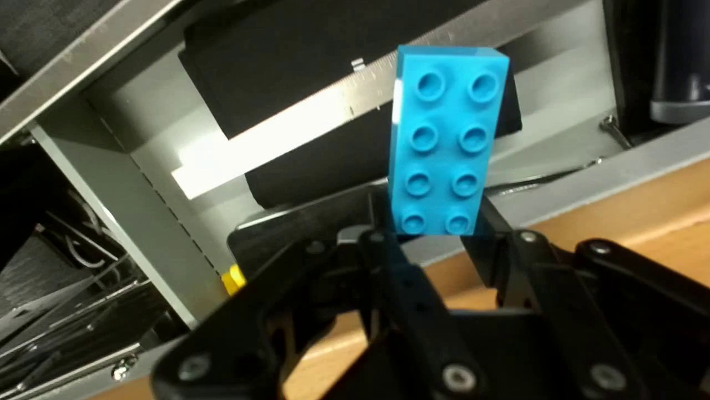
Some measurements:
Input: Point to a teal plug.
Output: I'd need a view that shows the teal plug, and this one doesn't.
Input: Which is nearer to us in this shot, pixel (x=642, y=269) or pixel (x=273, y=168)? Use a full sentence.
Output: Between pixel (x=642, y=269) and pixel (x=273, y=168), the lens is nearest to pixel (x=642, y=269).
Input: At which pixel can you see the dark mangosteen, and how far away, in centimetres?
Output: I can't see the dark mangosteen here.
